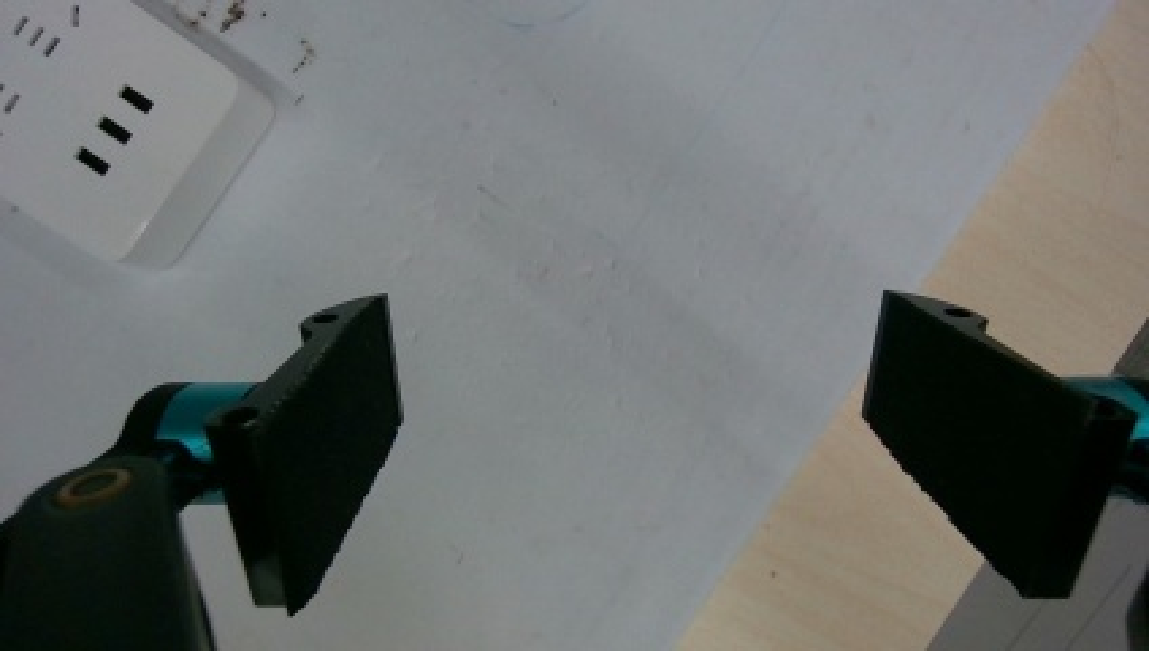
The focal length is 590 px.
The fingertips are 14.4 cm off the table.
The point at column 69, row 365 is 0.0 cm above the table.
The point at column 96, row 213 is 2.9 cm above the table.
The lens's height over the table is 25.5 cm.
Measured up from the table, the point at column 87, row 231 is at 2.9 cm.
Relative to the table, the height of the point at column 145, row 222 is 2.9 cm.
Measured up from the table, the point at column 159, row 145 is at 2.9 cm.
